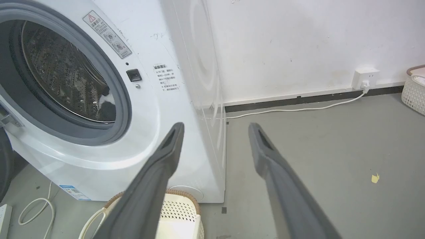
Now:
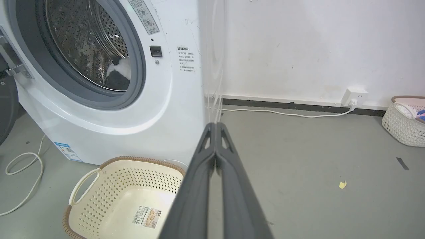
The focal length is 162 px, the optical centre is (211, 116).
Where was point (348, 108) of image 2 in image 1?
[361, 91]
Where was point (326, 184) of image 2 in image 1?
[357, 181]
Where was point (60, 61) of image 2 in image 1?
[49, 104]
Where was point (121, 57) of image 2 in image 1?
[108, 87]
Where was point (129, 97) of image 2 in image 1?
[119, 127]
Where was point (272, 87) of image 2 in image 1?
[274, 85]
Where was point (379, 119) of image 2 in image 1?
[397, 96]
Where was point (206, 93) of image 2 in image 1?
[200, 106]
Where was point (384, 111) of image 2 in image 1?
[401, 86]
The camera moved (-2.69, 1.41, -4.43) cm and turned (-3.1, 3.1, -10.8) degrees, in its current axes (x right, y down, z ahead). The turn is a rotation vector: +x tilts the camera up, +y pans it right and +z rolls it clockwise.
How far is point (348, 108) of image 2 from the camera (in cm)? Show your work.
Match in image 1: (361, 91)
Lens distortion: too large to triangulate
Depth by eye ≈ 86.1 cm
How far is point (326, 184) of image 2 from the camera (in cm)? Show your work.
Match in image 1: (357, 181)
Lens distortion: too large to triangulate
Depth by eye ≈ 59.1 cm
